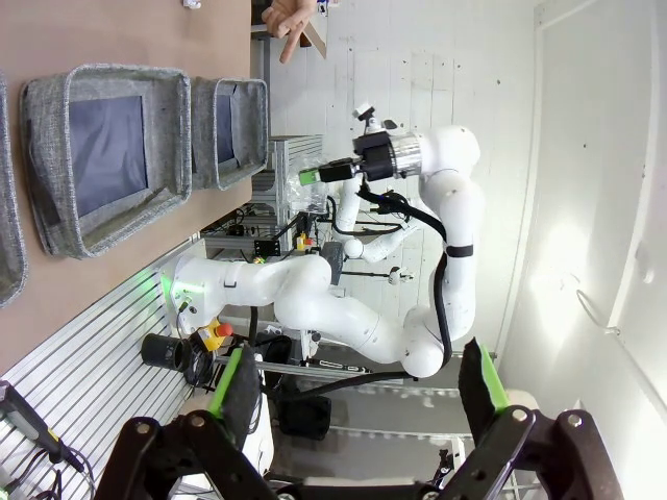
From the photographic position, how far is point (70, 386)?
1.815ft

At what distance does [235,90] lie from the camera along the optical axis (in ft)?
2.770

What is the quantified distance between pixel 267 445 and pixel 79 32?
1.516 metres

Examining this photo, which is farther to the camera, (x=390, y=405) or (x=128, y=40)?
(x=390, y=405)

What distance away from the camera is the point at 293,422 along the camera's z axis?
284.7 centimetres

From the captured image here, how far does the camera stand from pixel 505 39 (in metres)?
2.868

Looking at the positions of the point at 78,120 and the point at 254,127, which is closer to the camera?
the point at 78,120

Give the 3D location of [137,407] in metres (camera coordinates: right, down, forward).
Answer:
(-0.479, 0.364, 0.769)

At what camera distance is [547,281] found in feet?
9.369

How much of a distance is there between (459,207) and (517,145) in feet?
10.123

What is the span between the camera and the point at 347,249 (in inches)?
77.34

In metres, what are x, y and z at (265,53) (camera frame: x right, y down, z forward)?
(-0.705, -1.987, 3.318)

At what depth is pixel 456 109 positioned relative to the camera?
321.7 cm

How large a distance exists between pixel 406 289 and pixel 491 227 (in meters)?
1.079

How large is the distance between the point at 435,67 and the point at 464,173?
295.6cm

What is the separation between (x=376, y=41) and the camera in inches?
123.09

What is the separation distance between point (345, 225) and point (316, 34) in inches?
53.48

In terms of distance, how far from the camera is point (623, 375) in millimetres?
1644

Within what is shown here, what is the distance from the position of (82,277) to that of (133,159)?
204mm

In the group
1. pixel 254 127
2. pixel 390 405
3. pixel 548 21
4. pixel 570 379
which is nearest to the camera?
pixel 254 127

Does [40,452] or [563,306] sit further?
[563,306]

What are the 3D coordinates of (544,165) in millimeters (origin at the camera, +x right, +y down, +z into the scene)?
(1851, -809, 2969)

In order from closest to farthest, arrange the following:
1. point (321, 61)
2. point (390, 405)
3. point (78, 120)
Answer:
point (78, 120), point (321, 61), point (390, 405)
